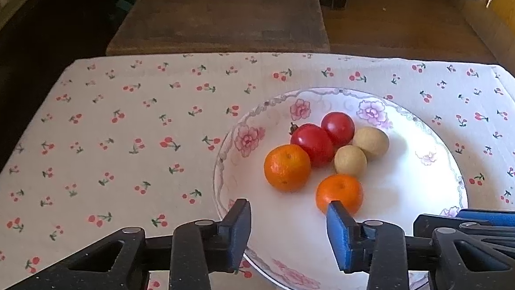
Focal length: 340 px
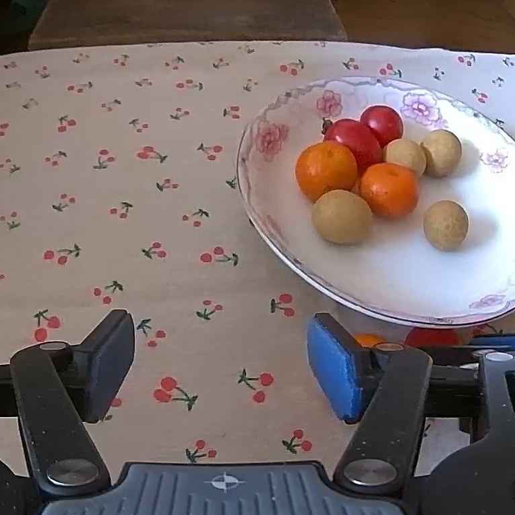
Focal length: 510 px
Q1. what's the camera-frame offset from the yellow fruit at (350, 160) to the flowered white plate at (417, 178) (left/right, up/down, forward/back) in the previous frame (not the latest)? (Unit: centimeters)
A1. 5.9 centimeters right, 1.7 centimeters down, 1.2 centimeters forward

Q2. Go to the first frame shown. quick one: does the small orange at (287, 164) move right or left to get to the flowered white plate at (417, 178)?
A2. Right

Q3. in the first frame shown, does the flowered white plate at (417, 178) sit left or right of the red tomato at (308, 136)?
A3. Right

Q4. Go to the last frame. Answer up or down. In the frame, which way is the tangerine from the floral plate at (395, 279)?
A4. Up

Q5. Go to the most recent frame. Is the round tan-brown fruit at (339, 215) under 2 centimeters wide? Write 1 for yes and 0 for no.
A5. 0

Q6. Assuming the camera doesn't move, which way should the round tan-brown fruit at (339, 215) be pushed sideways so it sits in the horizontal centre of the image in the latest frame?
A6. Left

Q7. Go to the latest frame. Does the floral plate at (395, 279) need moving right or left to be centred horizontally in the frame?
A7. Left

